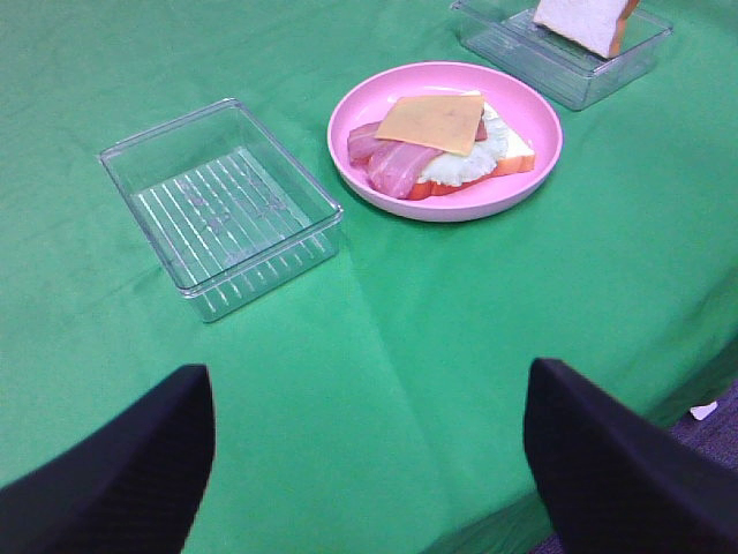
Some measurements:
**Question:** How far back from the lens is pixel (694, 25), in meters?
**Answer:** 0.667 meters

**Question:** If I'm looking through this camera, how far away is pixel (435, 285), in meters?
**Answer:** 0.442 meters

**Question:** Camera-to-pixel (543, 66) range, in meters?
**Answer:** 0.580 meters

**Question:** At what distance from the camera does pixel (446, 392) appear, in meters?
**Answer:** 0.384 meters

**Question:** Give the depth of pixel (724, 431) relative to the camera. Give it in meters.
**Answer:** 1.075 meters

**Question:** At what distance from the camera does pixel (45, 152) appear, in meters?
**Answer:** 0.569 meters

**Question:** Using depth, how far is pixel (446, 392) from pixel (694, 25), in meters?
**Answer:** 0.561 meters

